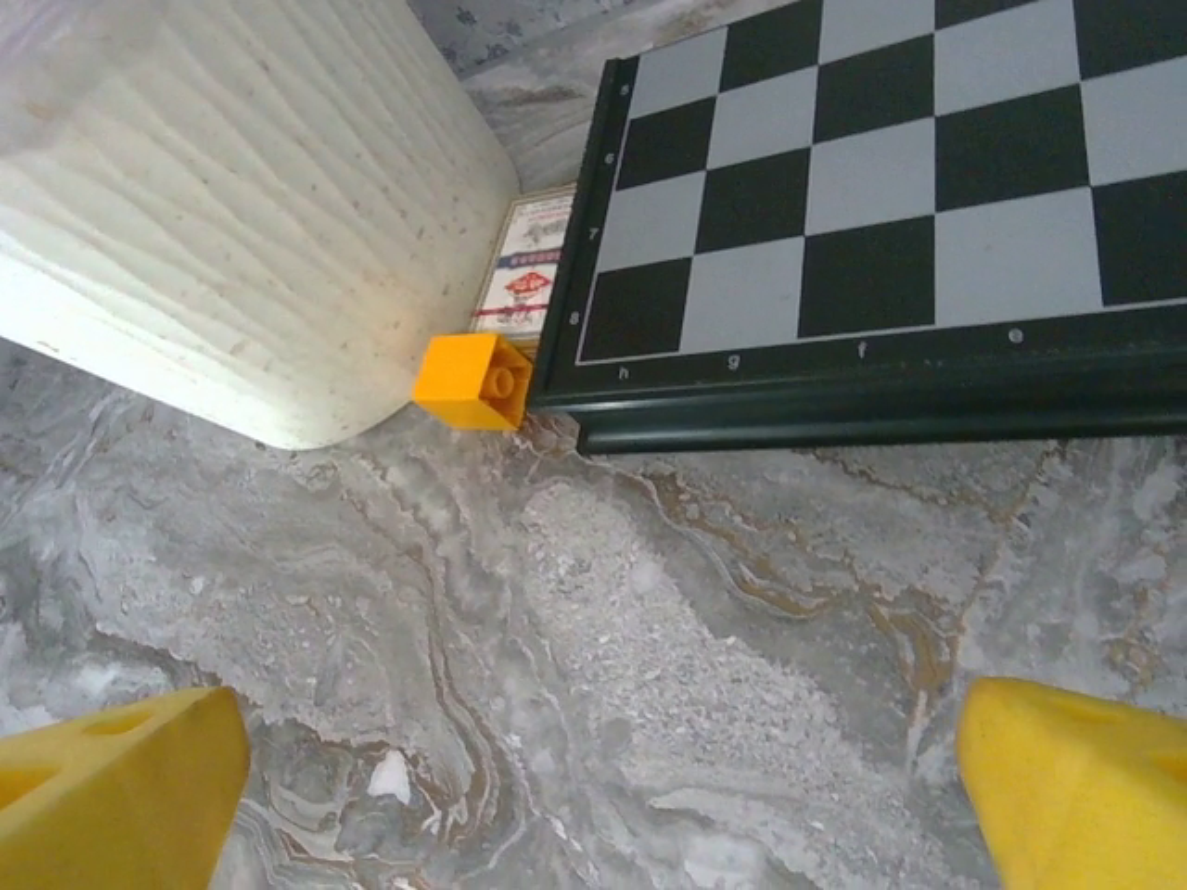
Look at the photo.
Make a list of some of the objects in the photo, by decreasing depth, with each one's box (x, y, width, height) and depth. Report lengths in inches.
1. white playing card box: [471, 185, 104, 169]; 13.1 in
2. orange toy block: [412, 334, 120, 98]; 11.8 in
3. white plastic container: [0, 0, 517, 449]; 9.9 in
4. black and white chessboard: [532, 0, 655, 451]; 9.5 in

